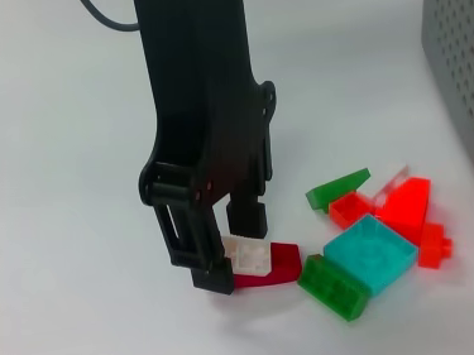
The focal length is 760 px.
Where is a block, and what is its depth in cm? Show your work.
Position in the image: (373, 253)
Endpoints: (345, 231), (399, 275)
Size in pixels = √((399 − 345)² + (275 − 231)²) = 70 px
Real size ≈ 3.3 cm
Depth = focal length × real size / size in pixels = 760 × 3.3 / 70 = 35.8 cm
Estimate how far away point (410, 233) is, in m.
0.370
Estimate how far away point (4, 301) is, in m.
0.387
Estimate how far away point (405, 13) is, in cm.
50.7
